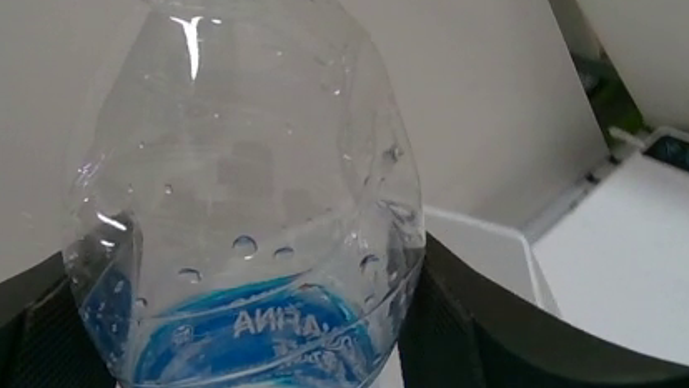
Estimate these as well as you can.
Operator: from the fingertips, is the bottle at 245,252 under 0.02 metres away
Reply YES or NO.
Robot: NO.
